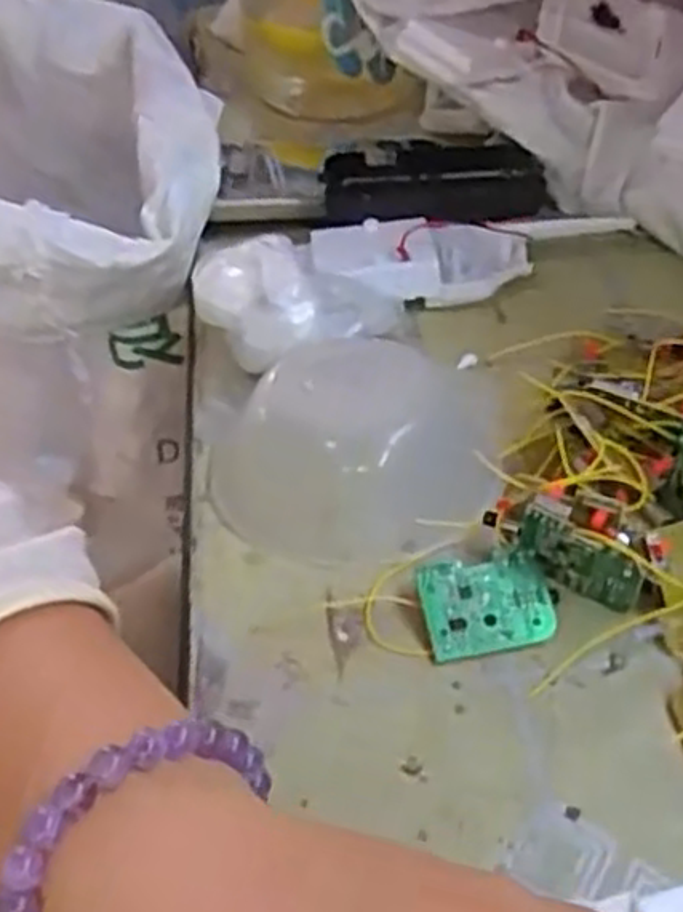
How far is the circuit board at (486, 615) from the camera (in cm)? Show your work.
Endpoints: (421, 617), (551, 591)
True size ≈ 4.4 cm
Size in the image = sqrt((551 - 421)^2 + (617 - 591)^2) = 133 px
Focal length ≈ 1020 px
Distance from the camera = focal length * true size / size in the image = 1020 * 4.4 / 133 = 33.7 cm
